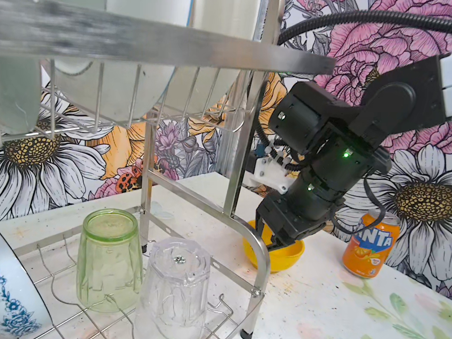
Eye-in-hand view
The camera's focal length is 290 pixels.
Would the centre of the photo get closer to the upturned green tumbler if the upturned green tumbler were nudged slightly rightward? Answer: yes
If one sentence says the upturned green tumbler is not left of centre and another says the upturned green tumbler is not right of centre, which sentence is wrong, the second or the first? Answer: the first
